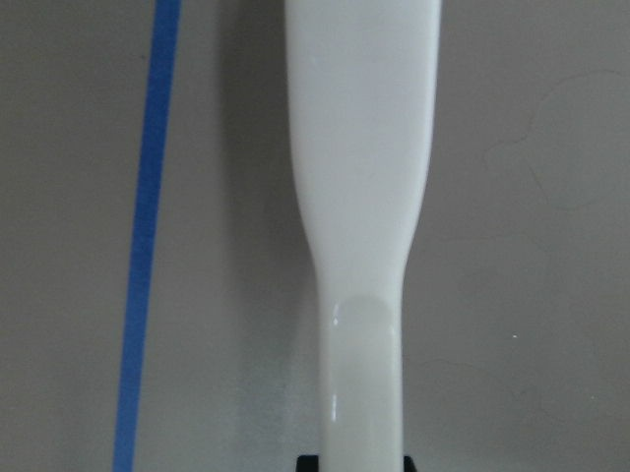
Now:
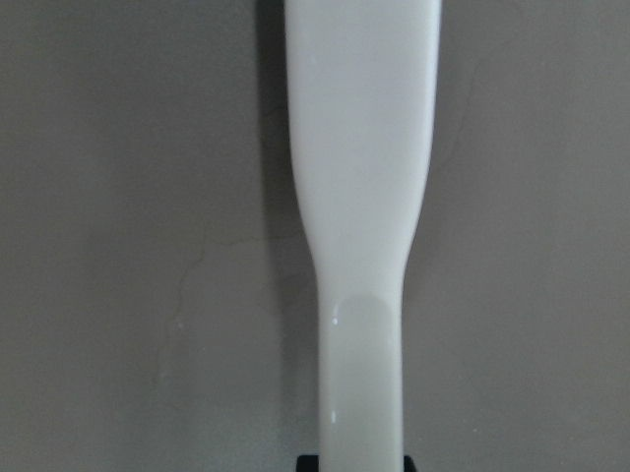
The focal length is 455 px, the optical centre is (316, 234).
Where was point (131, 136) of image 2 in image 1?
hidden
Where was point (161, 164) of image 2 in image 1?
hidden
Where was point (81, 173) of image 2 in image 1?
hidden
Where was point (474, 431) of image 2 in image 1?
[593, 399]
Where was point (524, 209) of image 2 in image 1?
out of view
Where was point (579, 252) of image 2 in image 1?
out of view
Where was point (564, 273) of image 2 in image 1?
out of view
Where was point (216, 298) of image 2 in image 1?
[428, 281]
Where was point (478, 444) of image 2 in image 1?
[594, 411]
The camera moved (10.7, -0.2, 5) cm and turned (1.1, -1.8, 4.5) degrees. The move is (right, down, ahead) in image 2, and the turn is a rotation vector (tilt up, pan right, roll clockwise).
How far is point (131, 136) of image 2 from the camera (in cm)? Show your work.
In image 1: hidden, so can't triangulate
Depth by eye ≈ 16.3 cm
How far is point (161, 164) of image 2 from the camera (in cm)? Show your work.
In image 1: hidden, so can't triangulate
Depth by eye ≈ 16.6 cm
